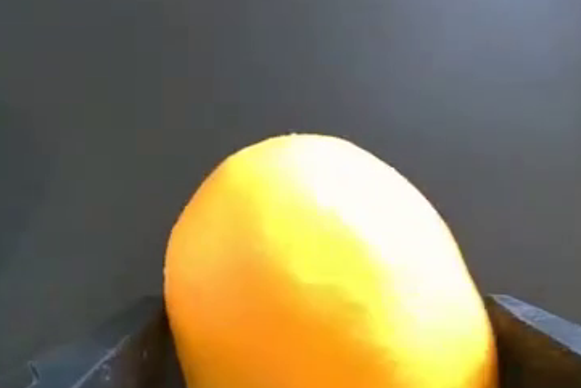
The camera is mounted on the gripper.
How far are you from the citrus at x=330, y=327? Measure from the fingertips. I need it in cm. Roughly is fine. Answer: 3
